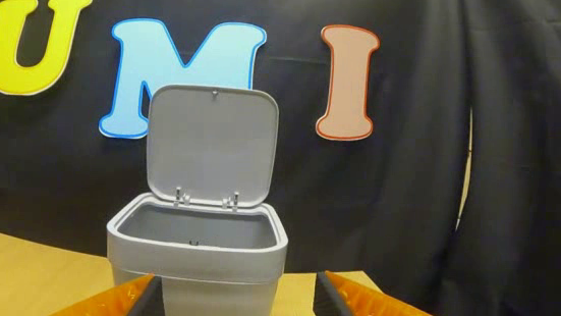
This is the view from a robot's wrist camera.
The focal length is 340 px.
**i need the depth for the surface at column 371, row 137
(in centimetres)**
79.0 cm, roughly.

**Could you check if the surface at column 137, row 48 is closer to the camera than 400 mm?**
no

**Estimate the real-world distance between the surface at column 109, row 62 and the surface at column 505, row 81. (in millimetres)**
approx 929 mm

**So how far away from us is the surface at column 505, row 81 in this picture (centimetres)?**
63.7 cm from the camera.

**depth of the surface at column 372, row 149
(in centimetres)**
Its depth is about 79.8 cm.

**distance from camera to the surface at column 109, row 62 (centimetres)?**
Depth: 62.4 cm.

